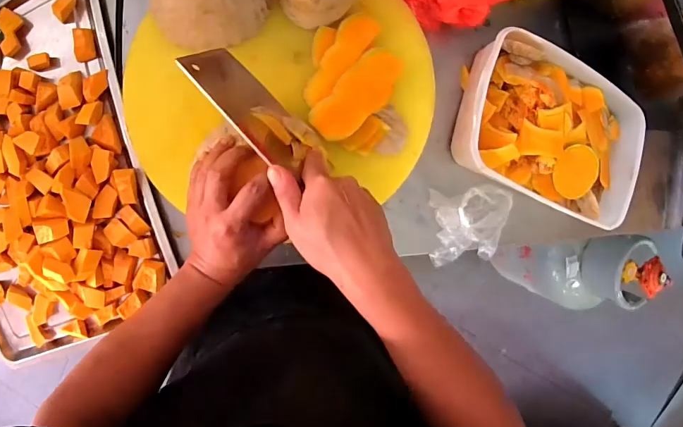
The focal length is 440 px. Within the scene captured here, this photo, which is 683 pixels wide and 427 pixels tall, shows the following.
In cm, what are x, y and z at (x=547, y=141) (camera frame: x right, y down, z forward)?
(28.8, -10.3, 55.5)

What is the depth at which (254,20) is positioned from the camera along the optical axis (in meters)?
0.50

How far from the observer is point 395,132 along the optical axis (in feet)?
1.89

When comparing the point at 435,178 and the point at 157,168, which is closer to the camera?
the point at 157,168

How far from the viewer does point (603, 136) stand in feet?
2.02

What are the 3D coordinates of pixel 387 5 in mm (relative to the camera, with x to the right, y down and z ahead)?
(64, -287, 547)

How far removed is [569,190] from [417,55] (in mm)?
298

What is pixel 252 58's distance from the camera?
0.53 m

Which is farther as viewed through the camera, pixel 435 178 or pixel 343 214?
pixel 435 178

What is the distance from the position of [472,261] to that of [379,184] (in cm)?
108.2

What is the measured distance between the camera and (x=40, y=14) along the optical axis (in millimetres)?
524

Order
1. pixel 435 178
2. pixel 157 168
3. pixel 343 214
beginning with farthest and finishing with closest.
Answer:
pixel 435 178 > pixel 157 168 > pixel 343 214

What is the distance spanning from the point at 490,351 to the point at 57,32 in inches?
72.67

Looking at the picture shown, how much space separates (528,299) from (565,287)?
0.56 metres

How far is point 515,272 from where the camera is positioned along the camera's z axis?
49.17 inches

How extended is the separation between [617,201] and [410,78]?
399 mm

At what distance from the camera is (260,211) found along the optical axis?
1.373ft

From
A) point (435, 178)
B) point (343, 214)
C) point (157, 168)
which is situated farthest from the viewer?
point (435, 178)

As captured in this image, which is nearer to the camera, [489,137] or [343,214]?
[343,214]

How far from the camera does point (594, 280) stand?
3.319 ft

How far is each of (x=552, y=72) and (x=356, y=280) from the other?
0.46 meters

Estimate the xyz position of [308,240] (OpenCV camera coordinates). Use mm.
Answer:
(-29, 23, 372)

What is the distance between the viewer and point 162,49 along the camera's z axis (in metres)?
0.50
